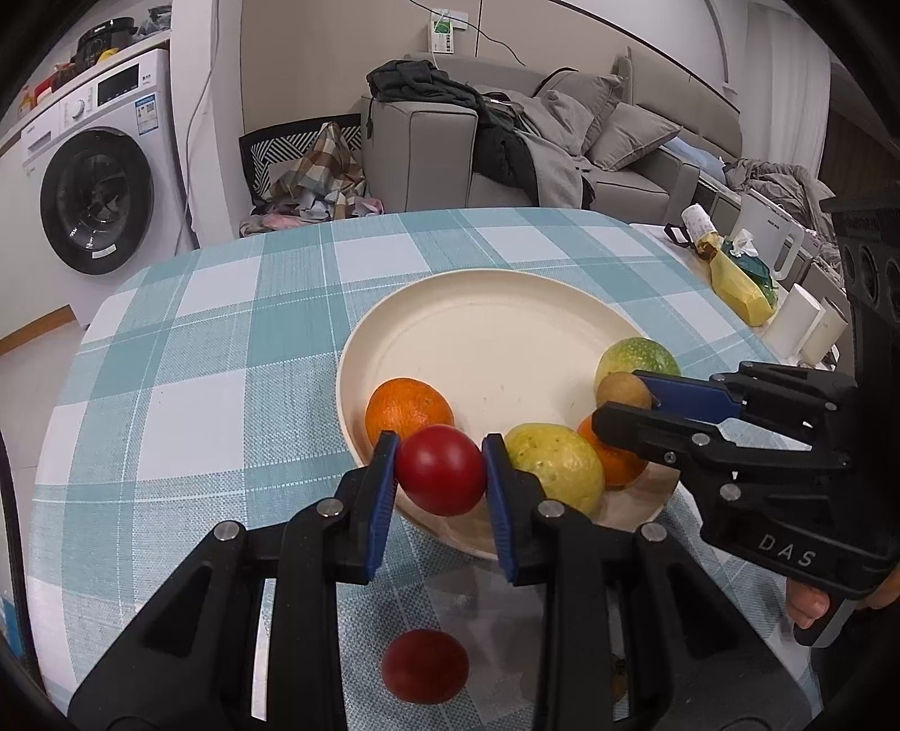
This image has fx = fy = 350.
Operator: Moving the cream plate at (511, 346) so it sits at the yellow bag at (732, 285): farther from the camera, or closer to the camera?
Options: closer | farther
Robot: farther
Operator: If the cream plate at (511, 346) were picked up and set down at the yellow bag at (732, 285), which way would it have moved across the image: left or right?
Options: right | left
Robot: right
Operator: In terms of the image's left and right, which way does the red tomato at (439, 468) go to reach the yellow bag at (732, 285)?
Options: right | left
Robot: right
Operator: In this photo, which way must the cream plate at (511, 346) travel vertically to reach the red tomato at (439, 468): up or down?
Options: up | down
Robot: down
